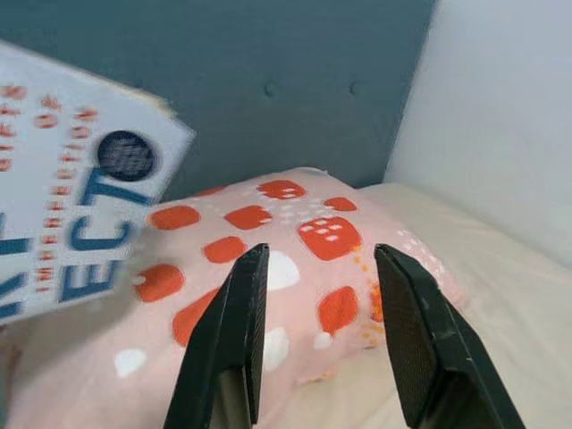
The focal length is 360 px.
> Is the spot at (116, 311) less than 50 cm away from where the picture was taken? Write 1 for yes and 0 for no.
1
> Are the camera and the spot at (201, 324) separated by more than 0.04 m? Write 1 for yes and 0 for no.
1
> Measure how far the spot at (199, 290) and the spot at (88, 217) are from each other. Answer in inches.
5.8
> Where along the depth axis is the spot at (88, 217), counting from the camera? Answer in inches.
10.2
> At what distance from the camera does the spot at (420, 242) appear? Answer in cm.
55.5
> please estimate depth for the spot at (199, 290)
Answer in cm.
37.1
